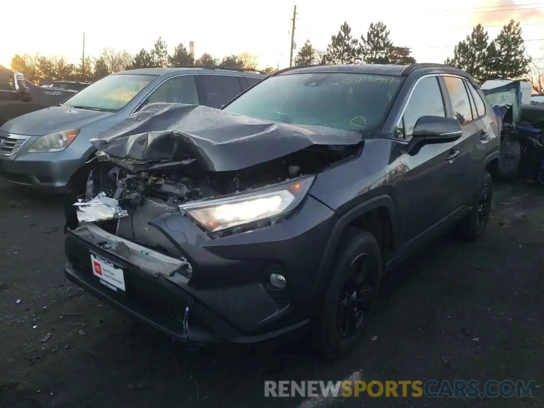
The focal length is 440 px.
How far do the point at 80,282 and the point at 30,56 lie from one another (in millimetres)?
44914

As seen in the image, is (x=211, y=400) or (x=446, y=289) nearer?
(x=211, y=400)

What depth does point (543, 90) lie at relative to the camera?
4048cm

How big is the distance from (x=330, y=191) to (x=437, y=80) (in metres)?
2.16

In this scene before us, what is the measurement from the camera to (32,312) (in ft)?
10.7

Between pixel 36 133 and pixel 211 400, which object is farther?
pixel 36 133

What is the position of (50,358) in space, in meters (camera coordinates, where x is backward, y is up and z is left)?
(-2.72, -0.95, 1.37)

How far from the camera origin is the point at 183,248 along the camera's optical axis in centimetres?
207

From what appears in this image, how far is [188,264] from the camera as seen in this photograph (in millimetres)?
2195

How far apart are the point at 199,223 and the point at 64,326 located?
1.66 metres

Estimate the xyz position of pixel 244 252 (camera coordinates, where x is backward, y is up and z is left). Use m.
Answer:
(-2.07, -0.23, 0.13)

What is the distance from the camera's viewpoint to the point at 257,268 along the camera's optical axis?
2111 mm

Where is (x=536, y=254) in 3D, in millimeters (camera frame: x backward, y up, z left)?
(-4775, -544, -2869)

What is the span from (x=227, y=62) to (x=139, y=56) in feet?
26.2

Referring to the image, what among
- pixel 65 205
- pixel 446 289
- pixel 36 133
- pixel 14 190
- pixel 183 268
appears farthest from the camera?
pixel 14 190

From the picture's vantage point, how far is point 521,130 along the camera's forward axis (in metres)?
8.41

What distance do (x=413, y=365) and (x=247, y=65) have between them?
43951mm

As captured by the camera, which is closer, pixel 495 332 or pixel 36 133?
pixel 495 332

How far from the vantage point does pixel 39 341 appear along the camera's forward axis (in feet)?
9.50

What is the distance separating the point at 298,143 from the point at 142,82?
4.41 m

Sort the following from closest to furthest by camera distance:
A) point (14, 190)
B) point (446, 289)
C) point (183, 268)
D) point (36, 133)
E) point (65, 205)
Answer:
point (183, 268) → point (65, 205) → point (446, 289) → point (36, 133) → point (14, 190)

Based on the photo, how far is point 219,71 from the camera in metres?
6.97

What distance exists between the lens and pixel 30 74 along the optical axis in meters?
39.0
